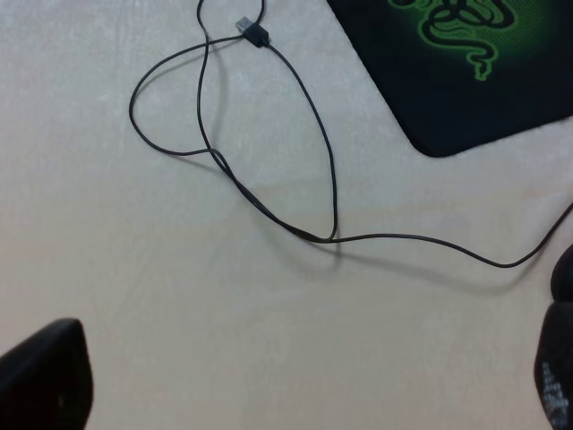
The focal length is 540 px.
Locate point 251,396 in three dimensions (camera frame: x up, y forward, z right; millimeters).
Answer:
(-105, 322, -24)

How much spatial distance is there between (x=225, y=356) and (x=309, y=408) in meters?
0.060

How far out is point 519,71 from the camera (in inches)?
17.80

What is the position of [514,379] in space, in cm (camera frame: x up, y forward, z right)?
(-9.7, 32.9, 13.4)

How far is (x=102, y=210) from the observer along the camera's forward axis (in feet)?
1.263

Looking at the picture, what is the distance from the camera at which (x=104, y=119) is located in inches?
16.76

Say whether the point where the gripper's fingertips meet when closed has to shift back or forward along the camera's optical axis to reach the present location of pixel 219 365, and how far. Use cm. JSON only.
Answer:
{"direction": "forward", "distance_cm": 20.8}

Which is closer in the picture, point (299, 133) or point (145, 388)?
point (145, 388)

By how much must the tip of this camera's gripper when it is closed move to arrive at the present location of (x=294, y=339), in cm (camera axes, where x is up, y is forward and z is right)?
(-4.5, 21.6, -0.2)

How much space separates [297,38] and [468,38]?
0.481 feet

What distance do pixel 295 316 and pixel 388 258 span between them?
0.075 metres

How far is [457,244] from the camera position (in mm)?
374

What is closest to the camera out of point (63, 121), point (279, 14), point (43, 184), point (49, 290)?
point (49, 290)

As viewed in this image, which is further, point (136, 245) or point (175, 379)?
point (136, 245)

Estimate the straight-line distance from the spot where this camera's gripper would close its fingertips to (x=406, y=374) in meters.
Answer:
0.225

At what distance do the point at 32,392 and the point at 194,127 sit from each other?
340 mm

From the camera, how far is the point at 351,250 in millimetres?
370

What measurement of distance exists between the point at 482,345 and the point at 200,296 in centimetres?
18.0

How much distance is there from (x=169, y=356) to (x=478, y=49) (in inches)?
13.79

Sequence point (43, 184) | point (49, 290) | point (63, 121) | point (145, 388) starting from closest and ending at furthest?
point (145, 388), point (49, 290), point (43, 184), point (63, 121)

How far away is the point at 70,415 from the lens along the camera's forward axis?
113 mm

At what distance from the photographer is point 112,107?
0.431 m

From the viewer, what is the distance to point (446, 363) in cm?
33.3

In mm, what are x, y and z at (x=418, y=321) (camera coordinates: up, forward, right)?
(-65, 346, 81)

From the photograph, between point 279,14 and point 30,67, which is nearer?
point 30,67

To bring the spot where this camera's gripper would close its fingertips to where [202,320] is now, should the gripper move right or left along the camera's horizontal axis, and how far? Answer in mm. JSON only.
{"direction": "left", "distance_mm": 59}

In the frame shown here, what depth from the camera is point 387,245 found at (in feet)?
1.223
